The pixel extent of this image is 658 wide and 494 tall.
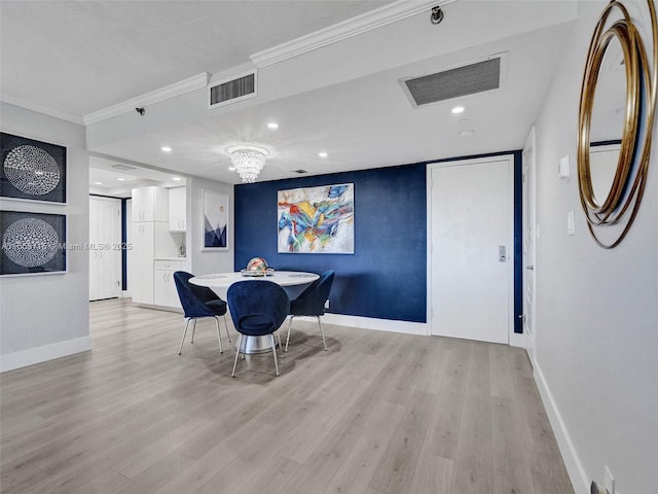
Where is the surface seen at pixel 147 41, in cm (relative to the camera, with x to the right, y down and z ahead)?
(-122, -138, 211)

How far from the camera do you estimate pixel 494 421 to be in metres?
2.05

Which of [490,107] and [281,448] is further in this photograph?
[490,107]

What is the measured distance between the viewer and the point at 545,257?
7.52ft

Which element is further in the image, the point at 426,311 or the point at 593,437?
the point at 426,311

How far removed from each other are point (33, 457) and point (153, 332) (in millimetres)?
2573

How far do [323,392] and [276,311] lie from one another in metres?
0.79

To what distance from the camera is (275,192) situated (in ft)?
17.4

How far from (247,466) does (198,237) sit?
4194mm

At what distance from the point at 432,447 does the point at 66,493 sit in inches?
72.4

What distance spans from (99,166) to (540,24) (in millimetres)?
4842

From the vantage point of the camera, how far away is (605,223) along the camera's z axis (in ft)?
3.74

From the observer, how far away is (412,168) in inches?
165

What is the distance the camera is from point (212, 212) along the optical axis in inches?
213

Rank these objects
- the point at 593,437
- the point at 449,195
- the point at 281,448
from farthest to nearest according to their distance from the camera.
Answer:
1. the point at 449,195
2. the point at 281,448
3. the point at 593,437

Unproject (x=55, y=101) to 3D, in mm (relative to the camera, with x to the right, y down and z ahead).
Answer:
(-2648, -1406, 3023)

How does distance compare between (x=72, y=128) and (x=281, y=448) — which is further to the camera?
(x=72, y=128)

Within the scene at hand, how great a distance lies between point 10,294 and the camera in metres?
2.96

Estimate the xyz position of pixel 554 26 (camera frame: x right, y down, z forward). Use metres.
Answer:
(1.13, -1.10, 1.56)

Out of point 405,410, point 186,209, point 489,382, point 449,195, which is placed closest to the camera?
point 405,410

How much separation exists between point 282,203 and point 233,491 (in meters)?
4.20

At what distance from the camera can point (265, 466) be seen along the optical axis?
1.63m

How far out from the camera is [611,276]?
3.59ft
